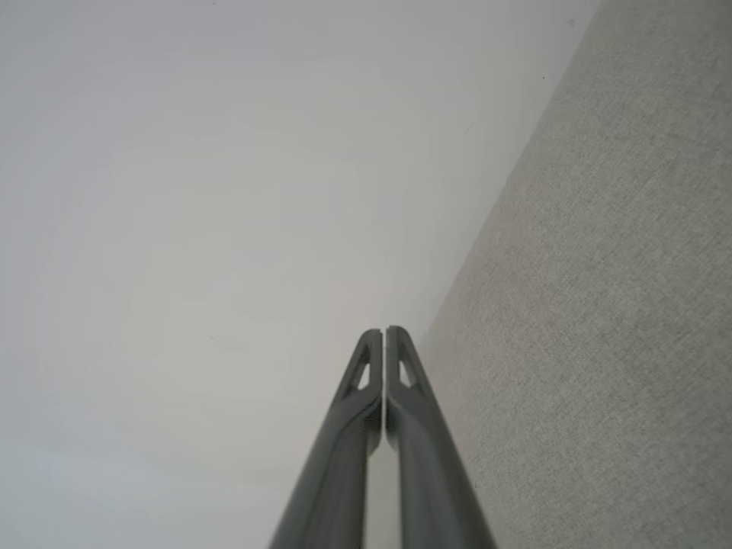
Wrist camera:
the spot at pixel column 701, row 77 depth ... 170mm
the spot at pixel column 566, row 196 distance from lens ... 255mm
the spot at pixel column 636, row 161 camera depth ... 198mm
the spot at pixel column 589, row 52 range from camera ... 287mm
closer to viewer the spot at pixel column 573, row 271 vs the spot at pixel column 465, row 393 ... the spot at pixel column 573, row 271
